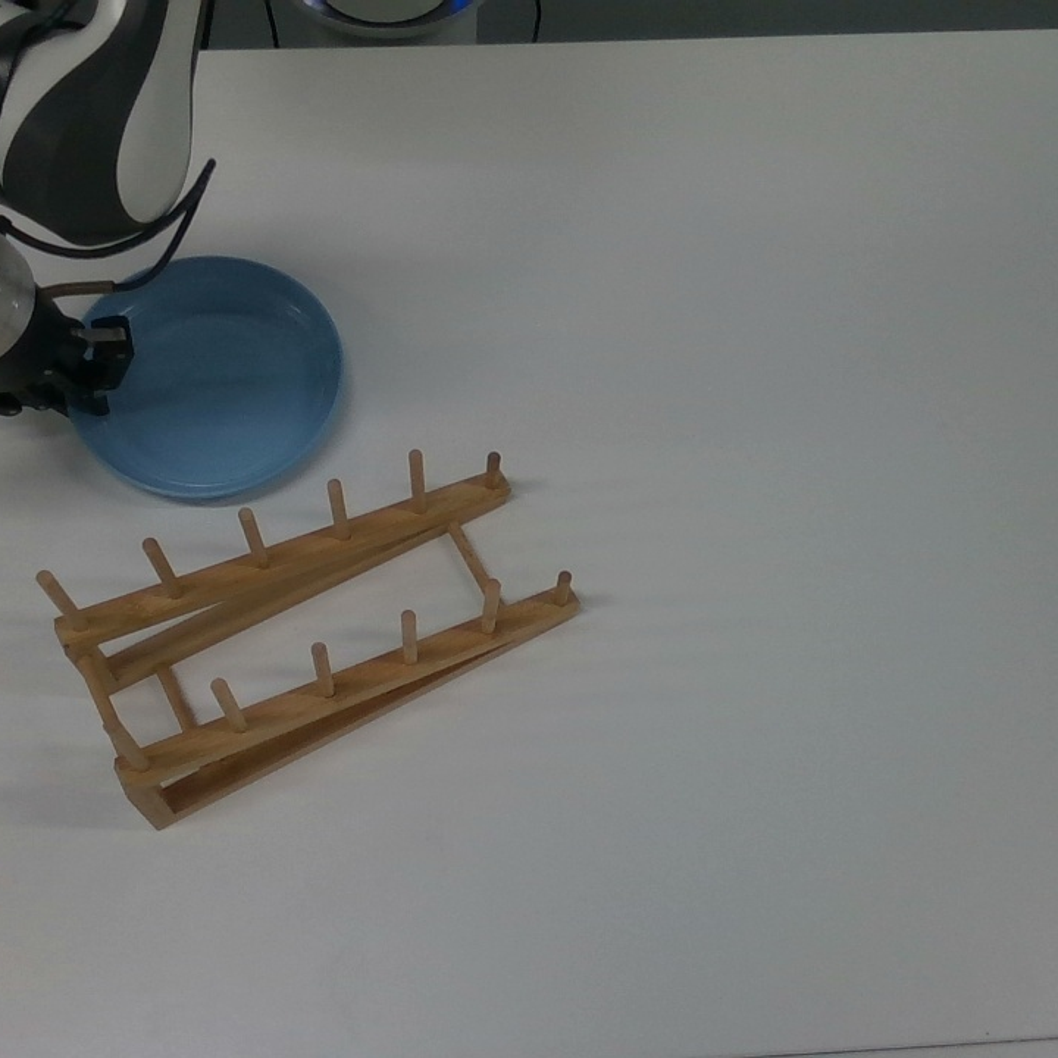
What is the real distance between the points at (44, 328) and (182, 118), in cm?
19.1
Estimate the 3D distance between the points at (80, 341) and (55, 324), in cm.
3.3
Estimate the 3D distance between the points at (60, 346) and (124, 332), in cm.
5.3
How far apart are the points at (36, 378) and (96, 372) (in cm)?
8.8
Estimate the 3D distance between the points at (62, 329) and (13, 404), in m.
0.102
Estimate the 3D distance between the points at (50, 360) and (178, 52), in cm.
23.3
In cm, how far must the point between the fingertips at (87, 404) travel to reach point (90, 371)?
5.7
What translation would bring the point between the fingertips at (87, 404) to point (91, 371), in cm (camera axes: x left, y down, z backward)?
-1.9, -1.8, 5.1
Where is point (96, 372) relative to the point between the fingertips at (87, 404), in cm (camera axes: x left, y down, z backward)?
-2.3, -1.7, 5.3
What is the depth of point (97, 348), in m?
0.851
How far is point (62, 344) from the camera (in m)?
0.813
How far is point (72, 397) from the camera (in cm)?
93.4
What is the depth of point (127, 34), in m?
0.627
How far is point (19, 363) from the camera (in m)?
0.783
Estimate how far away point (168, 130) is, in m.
0.651
